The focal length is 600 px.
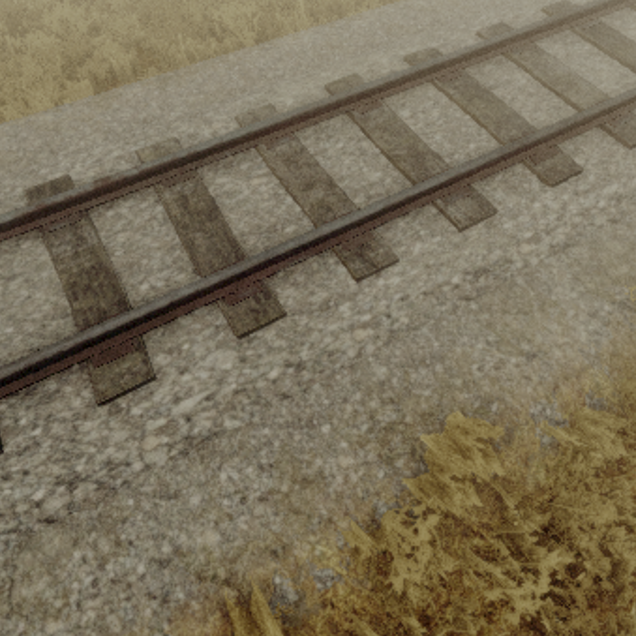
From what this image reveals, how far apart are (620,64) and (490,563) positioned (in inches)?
222

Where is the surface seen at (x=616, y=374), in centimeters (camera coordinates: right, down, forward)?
(242, 43, 480)

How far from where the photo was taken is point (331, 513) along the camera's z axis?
4.25 meters

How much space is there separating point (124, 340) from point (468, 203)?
3.17 meters

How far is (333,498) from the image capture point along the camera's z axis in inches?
169

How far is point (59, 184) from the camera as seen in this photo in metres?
5.73

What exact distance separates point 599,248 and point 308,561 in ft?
11.8

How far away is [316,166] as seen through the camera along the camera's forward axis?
5728 mm

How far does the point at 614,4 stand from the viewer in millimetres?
7045

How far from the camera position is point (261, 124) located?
5830 millimetres

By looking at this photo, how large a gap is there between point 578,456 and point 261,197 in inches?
135

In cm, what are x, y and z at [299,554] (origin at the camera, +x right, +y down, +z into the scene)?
(-11, 151, 418)

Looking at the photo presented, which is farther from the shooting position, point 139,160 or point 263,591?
point 139,160

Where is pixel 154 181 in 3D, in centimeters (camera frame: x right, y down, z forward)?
(-154, -133, 568)

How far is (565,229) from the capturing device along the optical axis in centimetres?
533

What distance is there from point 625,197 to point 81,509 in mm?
5269

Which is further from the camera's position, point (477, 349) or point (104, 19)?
point (104, 19)

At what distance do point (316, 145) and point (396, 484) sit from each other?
3394 millimetres

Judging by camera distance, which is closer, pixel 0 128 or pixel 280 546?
pixel 280 546

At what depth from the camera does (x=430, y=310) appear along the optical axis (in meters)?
4.97

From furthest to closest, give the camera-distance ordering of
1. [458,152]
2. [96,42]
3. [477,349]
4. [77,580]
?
[96,42] → [458,152] → [477,349] → [77,580]

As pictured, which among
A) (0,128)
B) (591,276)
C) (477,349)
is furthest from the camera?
(0,128)

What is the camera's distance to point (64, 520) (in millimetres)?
4288
